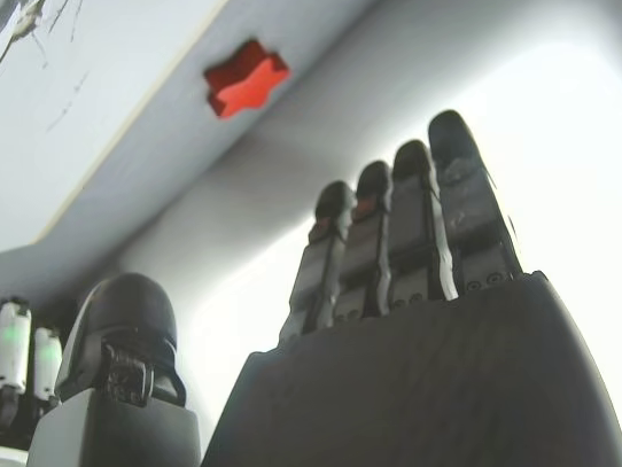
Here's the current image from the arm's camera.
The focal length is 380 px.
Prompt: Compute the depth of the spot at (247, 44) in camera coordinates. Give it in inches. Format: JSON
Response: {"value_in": 10}

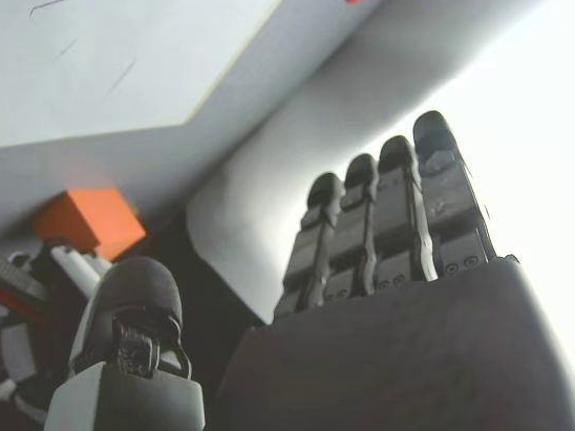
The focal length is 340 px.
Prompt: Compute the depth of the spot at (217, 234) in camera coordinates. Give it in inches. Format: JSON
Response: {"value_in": 21}

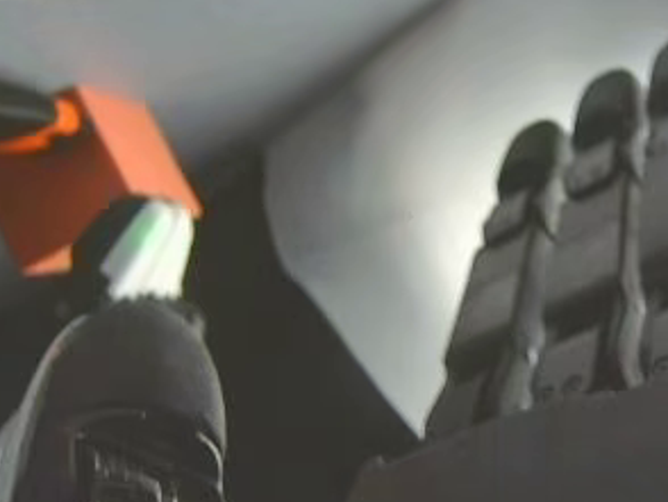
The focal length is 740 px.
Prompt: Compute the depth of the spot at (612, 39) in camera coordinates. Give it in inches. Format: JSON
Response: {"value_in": 15}

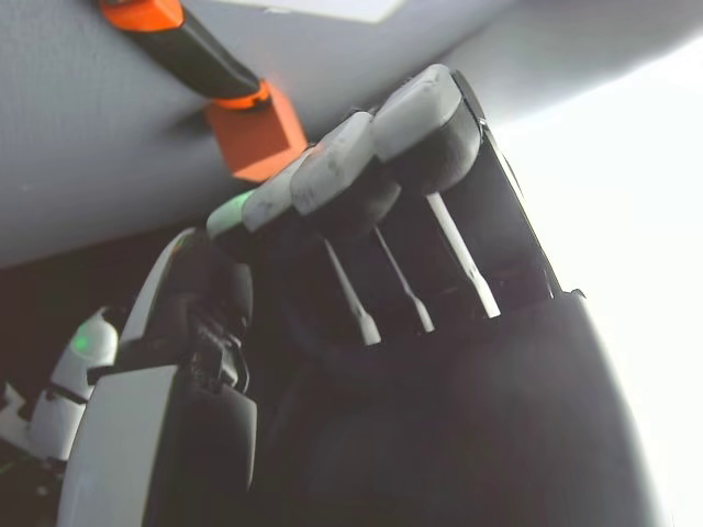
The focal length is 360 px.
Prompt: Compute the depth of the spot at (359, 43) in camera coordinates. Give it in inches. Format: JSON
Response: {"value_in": 11}

